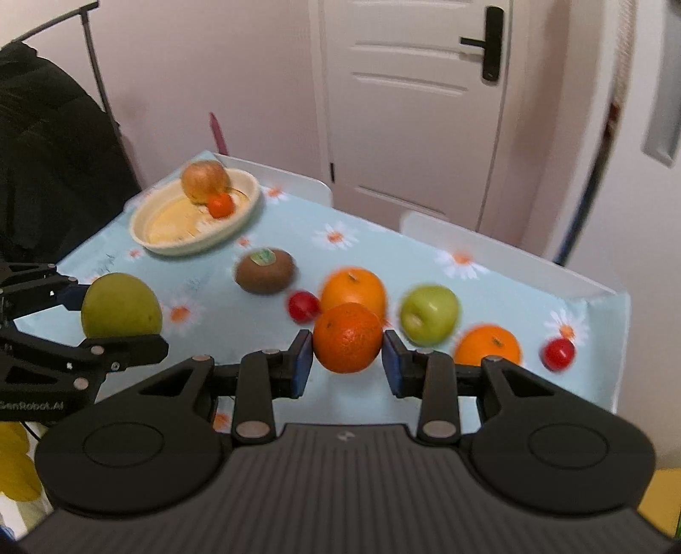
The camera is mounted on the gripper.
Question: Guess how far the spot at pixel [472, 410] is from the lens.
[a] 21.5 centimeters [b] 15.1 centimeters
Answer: a

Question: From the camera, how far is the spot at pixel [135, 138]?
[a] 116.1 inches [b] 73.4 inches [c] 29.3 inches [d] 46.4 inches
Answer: c

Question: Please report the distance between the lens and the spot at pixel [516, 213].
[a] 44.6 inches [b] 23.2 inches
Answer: a

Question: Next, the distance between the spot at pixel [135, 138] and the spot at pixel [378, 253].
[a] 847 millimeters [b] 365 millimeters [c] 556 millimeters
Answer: a

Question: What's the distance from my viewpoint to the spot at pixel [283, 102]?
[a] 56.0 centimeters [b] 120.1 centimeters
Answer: b

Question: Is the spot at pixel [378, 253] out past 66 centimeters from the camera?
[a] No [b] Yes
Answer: a

